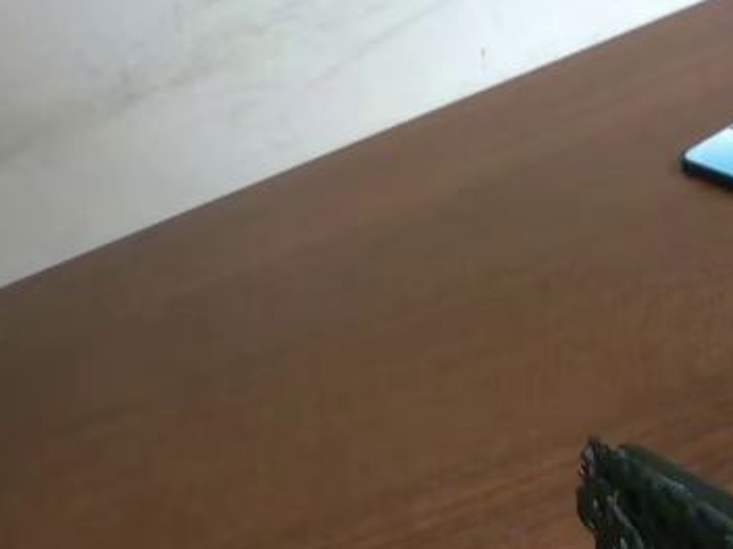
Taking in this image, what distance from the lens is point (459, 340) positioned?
0.369m

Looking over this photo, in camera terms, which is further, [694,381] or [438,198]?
[438,198]

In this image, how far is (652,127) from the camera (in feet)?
1.538

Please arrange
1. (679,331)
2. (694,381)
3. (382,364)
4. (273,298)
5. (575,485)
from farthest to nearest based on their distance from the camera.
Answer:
(273,298) → (382,364) → (679,331) → (694,381) → (575,485)

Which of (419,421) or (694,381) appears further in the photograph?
(419,421)

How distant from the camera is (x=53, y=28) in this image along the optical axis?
20.93 inches

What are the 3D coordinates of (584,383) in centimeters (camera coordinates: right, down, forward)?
(9.7, 4.9, 32.0)

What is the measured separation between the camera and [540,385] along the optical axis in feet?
1.072

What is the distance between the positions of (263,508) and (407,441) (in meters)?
0.075

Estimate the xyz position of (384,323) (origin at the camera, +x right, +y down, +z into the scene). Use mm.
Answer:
(9, 28, 402)

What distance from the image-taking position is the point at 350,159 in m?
0.598

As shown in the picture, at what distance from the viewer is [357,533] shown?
0.297 meters

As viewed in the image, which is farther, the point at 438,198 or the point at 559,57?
the point at 559,57

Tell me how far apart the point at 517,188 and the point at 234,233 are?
23.4 cm

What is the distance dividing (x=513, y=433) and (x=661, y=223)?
0.158 m

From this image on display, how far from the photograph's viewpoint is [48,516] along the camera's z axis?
1.204 feet

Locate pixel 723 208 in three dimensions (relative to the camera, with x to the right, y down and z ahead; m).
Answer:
(0.189, -0.036, 0.380)

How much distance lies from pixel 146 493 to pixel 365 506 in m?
0.127

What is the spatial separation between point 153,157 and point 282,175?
0.121m

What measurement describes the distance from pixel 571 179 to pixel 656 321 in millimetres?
145

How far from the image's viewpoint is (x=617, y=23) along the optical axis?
598 millimetres

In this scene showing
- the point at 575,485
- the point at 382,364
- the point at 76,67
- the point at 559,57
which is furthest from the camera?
the point at 559,57

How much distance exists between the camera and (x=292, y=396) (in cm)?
37.9
